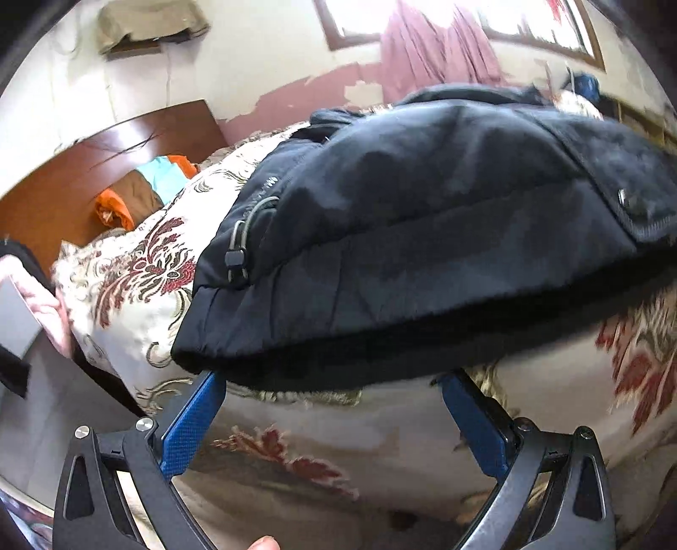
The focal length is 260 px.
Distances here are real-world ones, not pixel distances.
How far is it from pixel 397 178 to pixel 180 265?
8.36 inches

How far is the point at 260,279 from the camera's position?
111mm

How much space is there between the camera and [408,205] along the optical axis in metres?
0.085

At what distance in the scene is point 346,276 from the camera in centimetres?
9.1

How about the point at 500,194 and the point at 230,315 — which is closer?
the point at 500,194

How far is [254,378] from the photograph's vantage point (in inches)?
4.29

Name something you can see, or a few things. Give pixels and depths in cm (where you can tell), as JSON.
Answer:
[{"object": "wooden headboard", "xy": [84, 177]}, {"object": "large black padded jacket", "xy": [423, 219], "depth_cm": 8.4}]

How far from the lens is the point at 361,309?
84 mm

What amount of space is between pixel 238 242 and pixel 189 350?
0.058 meters

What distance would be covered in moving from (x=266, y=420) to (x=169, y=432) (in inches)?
2.95

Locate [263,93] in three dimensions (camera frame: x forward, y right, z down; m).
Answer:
(1.222, -0.437, -1.251)

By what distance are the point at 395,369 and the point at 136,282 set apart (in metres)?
0.245

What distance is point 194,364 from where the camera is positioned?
4.50 inches

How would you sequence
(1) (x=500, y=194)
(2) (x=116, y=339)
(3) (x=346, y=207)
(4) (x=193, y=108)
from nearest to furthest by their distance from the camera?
(1) (x=500, y=194), (3) (x=346, y=207), (2) (x=116, y=339), (4) (x=193, y=108)

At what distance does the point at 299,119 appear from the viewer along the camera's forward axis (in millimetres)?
1313

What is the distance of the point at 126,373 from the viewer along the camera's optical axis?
0.549 feet

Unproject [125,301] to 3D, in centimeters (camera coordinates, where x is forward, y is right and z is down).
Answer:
(18.9, -19.7, 0.6)
